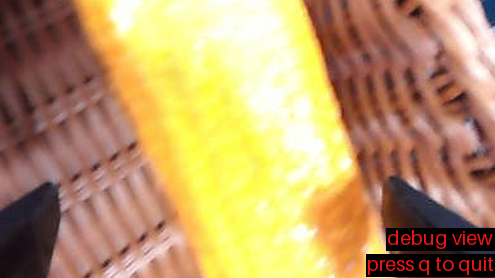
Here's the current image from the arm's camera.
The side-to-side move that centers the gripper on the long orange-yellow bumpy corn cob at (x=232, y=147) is 0.1cm right.
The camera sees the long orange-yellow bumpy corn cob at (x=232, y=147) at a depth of 11.7cm.
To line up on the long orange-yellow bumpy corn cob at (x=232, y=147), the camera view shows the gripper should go up.
